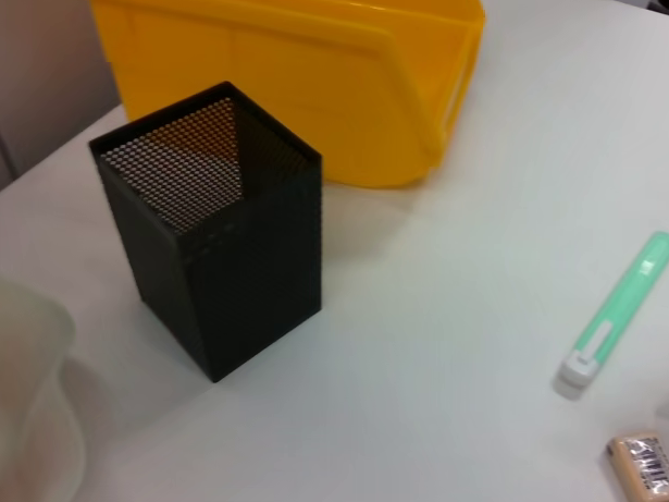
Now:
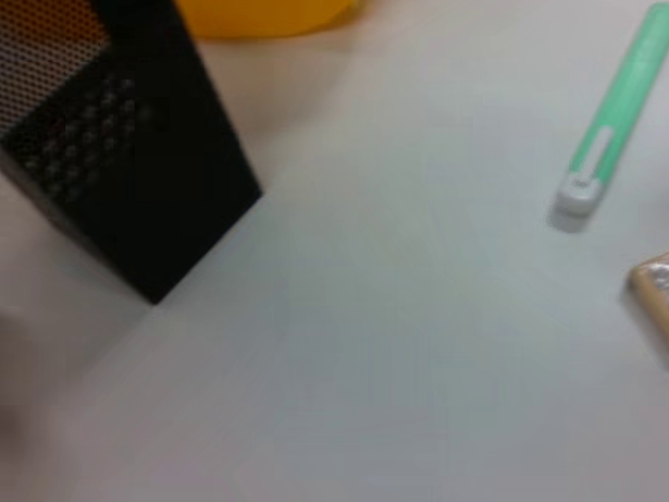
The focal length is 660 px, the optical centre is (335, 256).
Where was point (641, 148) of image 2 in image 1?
[632, 343]
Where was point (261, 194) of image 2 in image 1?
[320, 309]
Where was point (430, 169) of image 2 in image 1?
[461, 320]
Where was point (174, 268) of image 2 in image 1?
[242, 354]
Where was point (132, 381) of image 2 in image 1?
[187, 442]
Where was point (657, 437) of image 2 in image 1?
out of view
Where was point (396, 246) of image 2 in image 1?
[425, 377]
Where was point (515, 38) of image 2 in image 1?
[543, 232]
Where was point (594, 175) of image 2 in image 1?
[593, 357]
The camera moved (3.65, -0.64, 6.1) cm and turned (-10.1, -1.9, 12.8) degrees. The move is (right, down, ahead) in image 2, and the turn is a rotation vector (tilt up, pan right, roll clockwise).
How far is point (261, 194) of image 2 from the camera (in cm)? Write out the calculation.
Match in image 1: (320, 309)
Lens distortion: small
With the camera's turn undone = (320, 309) rotated by (10.1, 1.9, -12.8) degrees = (341, 193)
Disparity in x = 341 - 261 = 80 px
Pixels from centre = 341 - 335 = 6 px
Depth = (focal length × move right - pixels from centre × move ahead) / disparity = (660 × 3.65 - 6 × 6.1) / 80 = (2409 - 36.6) / 80 = 2372.4 / 80 = 29.7 cm
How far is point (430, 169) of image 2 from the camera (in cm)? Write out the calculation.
Match in image 1: (461, 320)
Lens distortion: small
With the camera's turn undone = (461, 320) rotated by (10.1, 1.9, -12.8) degrees = (482, 172)
Disparity in x = 482 - 430 = 52 px
Pixels from centre = 482 - 335 = 147 px
Depth = (focal length × move right - pixels from centre × move ahead) / disparity = (660 × 3.65 - 147 × 6.1) / 52 = (2409 - 896.7) / 52 = 1512.3 / 52 = 29.1 cm
